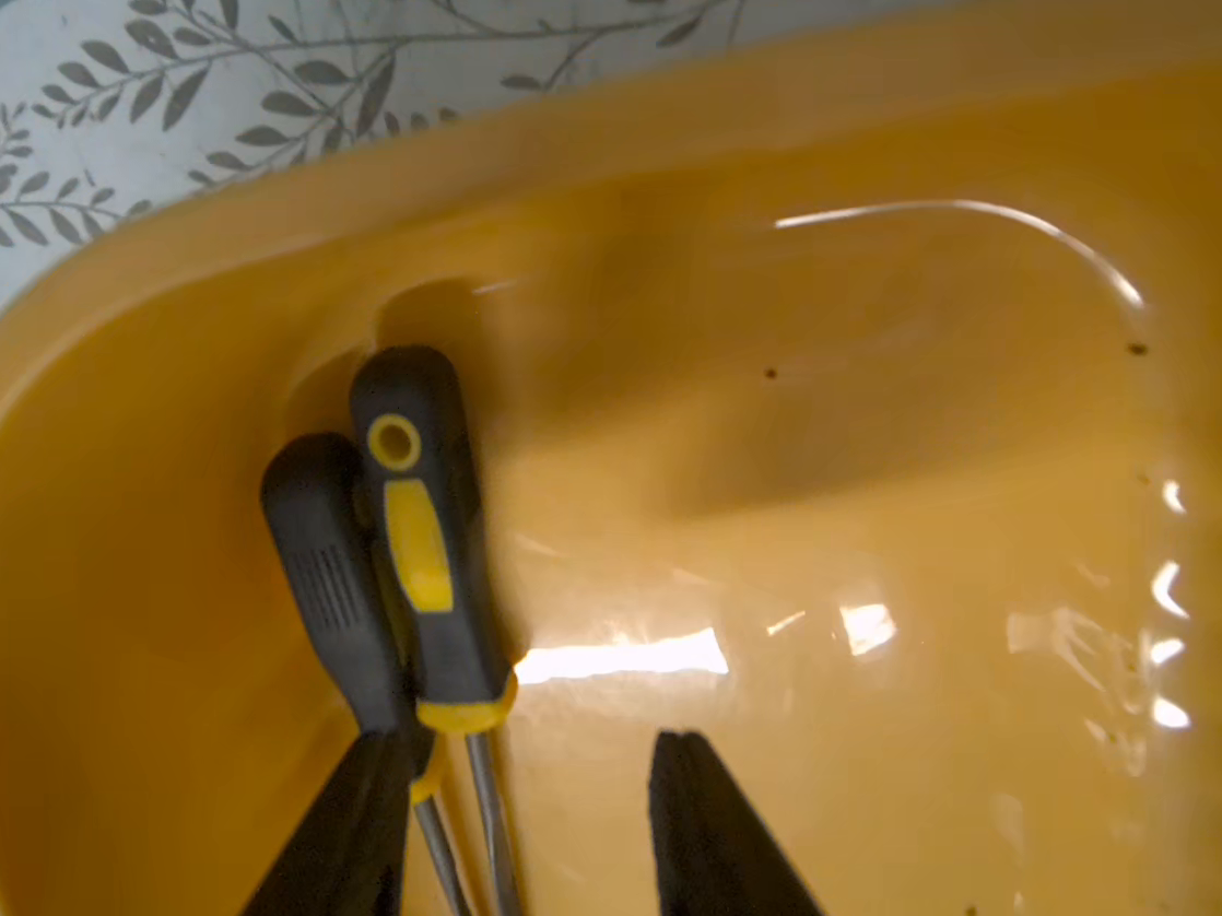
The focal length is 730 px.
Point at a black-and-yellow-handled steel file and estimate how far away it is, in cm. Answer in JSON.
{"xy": [404, 399], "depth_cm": 10.8}
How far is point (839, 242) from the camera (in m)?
0.106
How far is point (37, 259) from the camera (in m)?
0.134
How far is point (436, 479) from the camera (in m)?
0.111
